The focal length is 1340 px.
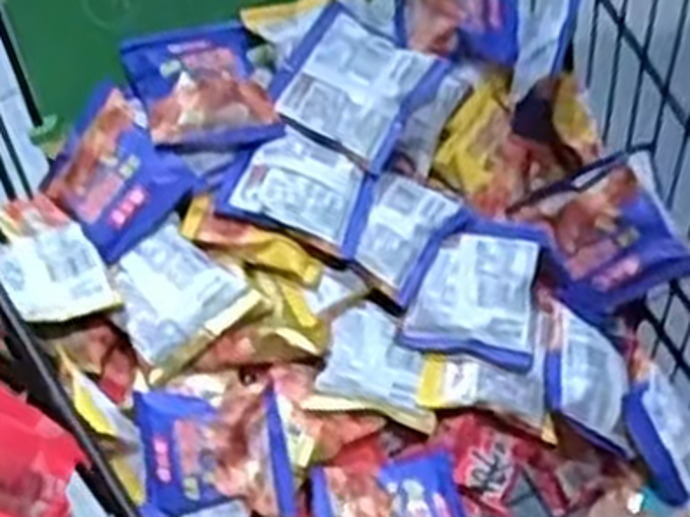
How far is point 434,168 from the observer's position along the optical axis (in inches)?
34.09

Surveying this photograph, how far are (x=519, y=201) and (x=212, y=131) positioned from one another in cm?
20.4

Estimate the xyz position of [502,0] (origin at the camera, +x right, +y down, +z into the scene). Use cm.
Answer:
(10.4, -17.2, 92.6)

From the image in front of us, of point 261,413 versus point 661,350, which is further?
point 661,350

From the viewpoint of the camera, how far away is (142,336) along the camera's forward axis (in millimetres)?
798

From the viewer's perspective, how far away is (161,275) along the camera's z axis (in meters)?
0.810

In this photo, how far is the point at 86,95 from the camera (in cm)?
85.2

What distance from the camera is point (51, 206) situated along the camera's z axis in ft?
2.790

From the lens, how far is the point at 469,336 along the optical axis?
0.828 metres

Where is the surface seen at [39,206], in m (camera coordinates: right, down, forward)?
(-0.199, -0.034, 0.861)

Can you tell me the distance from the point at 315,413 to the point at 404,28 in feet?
0.877

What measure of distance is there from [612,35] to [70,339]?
1.264 ft

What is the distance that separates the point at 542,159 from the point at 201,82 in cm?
23.4

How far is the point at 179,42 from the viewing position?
33.33 inches

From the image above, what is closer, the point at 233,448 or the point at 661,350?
the point at 233,448

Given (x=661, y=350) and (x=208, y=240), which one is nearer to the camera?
(x=208, y=240)

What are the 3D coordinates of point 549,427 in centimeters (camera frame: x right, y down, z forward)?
(12.5, 10.4, 83.8)

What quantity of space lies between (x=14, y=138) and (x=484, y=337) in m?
0.321

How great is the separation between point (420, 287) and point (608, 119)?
0.166 meters

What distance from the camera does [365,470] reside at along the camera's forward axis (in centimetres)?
81.0

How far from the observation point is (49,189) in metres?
0.852
